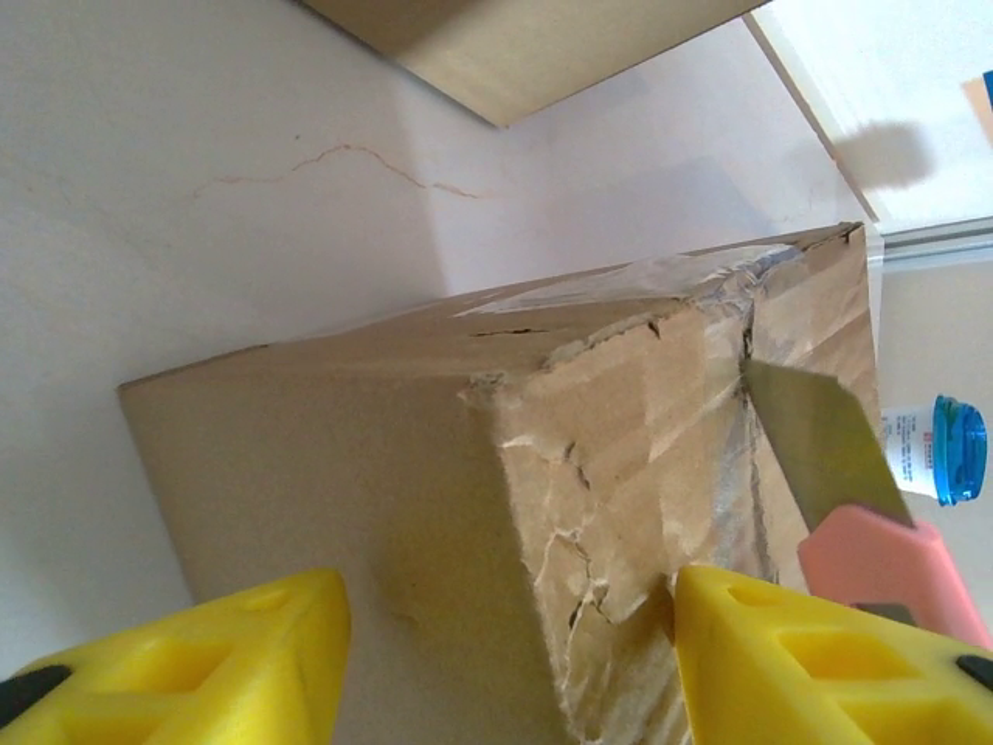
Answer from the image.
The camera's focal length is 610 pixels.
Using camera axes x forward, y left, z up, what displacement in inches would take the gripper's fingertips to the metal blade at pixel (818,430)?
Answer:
(0.6, -2.2, 1.0)
